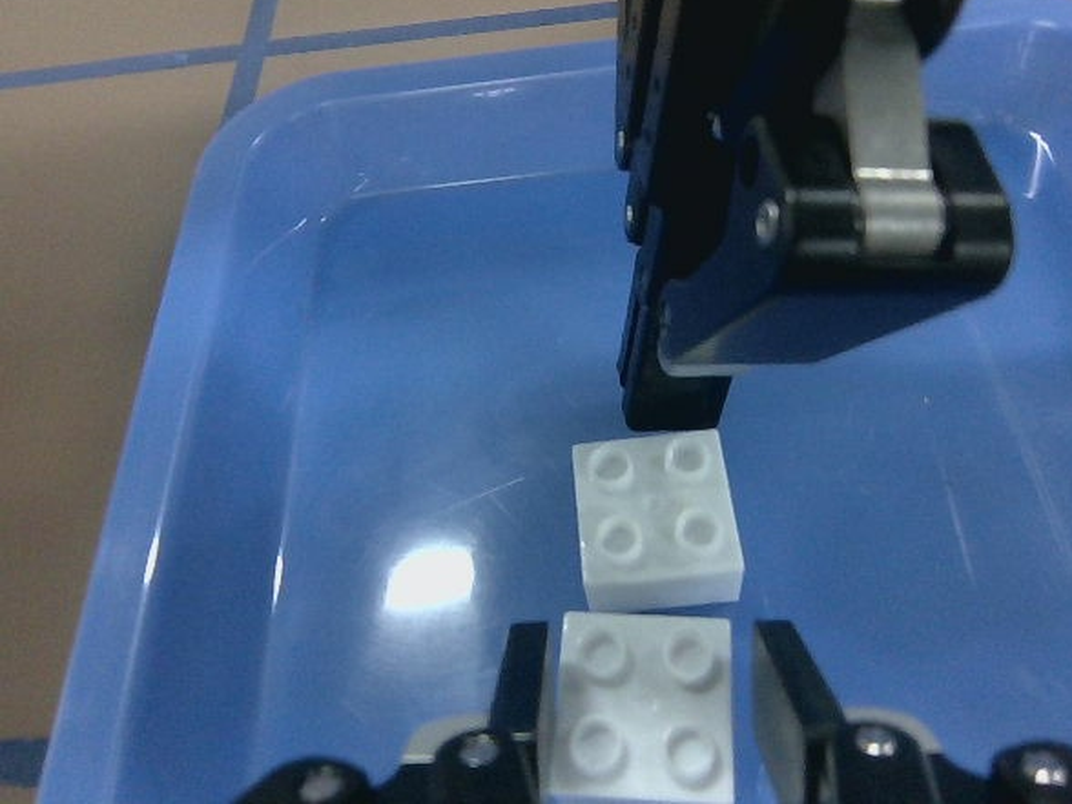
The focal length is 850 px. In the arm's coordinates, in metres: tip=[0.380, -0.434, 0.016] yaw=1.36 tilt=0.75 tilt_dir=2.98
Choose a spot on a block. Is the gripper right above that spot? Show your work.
Block: pixel (653, 504)
Going straight down, the gripper lands at: (649, 671)
Offset right in the image ≈ 0.003 m
Offset up in the image ≈ 0.031 m
Image right, in the arm's axes = (cos(yaw), sin(yaw)) = (cos(1.36), sin(1.36)) = (0.209, 0.978)
Image up, in the arm's axes = (-sin(yaw), cos(yaw)) = (-0.978, 0.209)
Move = offset right × image right + offset up × image up = 0.003 × (0.209, 0.978) + 0.031 × (-0.978, 0.209) = (-0.030, 0.009) m
Target = tip + move = (0.380, -0.434) + (-0.030, 0.009) = (0.350, -0.425) m
Length of the move = √((-0.030)² + 0.009²) = 0.031 m
Lined up (within 0.02 m)? 0.031 ≥ 0.02, so no
